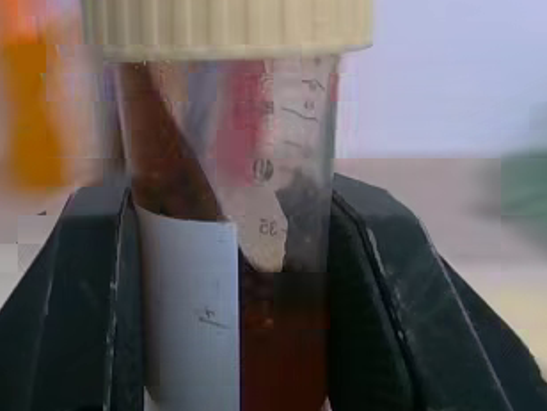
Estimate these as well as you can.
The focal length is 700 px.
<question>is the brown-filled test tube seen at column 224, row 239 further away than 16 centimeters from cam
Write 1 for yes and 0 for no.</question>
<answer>0</answer>
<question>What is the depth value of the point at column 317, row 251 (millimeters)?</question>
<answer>About 83 millimeters</answer>
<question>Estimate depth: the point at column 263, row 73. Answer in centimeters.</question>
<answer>About 7.3 centimeters</answer>
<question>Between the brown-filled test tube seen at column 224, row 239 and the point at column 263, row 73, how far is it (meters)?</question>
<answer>About 0.018 meters</answer>
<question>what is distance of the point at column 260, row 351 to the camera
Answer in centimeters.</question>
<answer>About 8.2 centimeters</answer>
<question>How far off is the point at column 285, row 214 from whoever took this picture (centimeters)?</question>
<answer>About 7.9 centimeters</answer>
